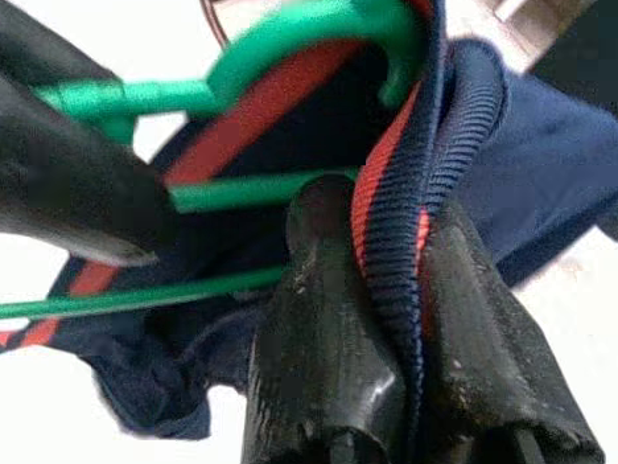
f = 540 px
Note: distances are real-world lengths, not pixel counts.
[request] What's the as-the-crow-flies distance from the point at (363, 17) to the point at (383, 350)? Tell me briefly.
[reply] I'd say 5 centimetres.
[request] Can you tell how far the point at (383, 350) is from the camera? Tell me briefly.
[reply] The camera is 6 centimetres from the point at (383, 350).
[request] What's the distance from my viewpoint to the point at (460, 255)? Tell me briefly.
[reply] About 7 centimetres from the camera.
